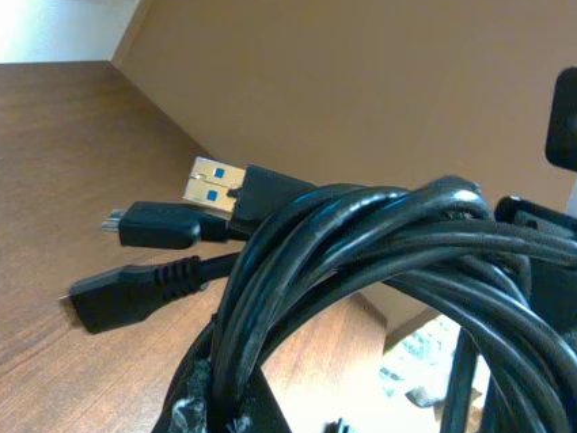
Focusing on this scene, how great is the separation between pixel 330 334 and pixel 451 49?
503 mm

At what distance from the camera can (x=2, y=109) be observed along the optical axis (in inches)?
23.41

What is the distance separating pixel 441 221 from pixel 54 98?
75.9 cm

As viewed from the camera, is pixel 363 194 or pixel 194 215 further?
pixel 194 215

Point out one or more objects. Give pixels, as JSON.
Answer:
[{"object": "cables", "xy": [368, 242]}, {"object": "blue USB plug", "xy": [211, 185]}]

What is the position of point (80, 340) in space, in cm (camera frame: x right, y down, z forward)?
(-21.7, 12.9, 43.4)

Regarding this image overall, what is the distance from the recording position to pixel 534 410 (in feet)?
0.358

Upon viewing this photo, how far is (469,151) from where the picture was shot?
0.785m

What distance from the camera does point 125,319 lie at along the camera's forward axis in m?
0.117

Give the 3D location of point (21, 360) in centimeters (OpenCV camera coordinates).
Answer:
(-24.9, 13.4, 37.8)

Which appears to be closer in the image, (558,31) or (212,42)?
(558,31)

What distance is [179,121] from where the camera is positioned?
924 millimetres

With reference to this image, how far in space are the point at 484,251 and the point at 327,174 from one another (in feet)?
2.519

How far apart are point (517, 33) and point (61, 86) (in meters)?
0.743

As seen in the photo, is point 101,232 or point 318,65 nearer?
point 101,232

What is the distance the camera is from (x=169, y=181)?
0.751m

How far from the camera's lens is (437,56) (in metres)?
0.758

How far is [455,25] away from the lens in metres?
0.738
